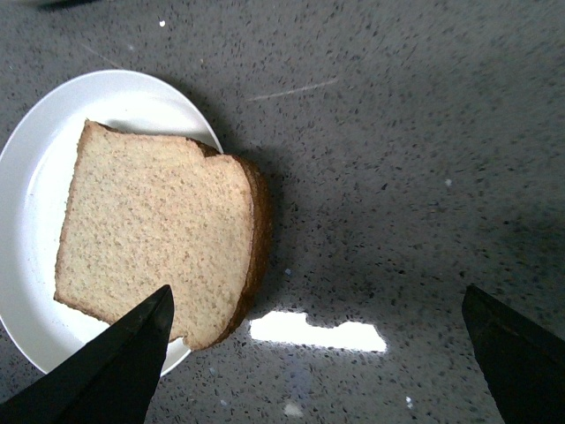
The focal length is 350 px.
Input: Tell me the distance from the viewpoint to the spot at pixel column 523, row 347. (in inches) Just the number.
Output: 3.1
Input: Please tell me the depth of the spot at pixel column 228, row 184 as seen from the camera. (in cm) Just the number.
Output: 15.8
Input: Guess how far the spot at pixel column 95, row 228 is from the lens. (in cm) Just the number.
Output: 19.8
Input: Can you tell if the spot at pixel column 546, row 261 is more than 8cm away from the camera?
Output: Yes
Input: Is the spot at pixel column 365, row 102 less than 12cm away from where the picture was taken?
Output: No
